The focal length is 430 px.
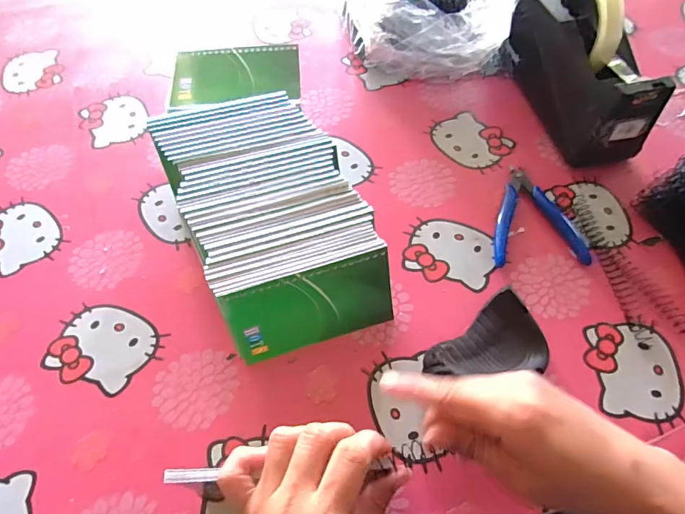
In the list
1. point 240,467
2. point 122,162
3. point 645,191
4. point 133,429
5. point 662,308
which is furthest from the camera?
point 122,162

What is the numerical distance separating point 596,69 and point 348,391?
38.7 centimetres

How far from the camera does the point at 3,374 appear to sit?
1.153ft

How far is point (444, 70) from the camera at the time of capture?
489 millimetres

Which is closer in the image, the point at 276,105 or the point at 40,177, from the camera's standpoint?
the point at 276,105

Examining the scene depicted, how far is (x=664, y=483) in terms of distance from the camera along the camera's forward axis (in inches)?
8.45

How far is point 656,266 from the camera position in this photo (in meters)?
0.39

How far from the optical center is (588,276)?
38.8 centimetres

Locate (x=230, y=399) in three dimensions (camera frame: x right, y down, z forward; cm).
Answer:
(-9.0, 11.5, 34.5)

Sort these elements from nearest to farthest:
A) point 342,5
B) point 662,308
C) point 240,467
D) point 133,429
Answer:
point 240,467 → point 133,429 → point 662,308 → point 342,5

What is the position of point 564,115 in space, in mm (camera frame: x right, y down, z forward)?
(227, -145, 439)

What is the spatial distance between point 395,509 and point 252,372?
0.15 m

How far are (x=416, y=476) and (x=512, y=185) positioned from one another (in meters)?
0.29

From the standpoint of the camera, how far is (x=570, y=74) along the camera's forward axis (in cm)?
42.9

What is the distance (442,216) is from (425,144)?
0.317 feet

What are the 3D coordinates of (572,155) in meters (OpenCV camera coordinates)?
(0.236, -0.104, 0.441)

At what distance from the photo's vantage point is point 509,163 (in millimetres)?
455

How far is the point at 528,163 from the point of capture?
456mm

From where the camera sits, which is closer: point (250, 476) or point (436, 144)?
point (250, 476)

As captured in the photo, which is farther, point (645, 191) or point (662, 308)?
point (645, 191)

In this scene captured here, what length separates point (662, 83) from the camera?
38.1 cm

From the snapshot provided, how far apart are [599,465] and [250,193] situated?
0.29 metres

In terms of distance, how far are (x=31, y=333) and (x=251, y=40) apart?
1.408 ft
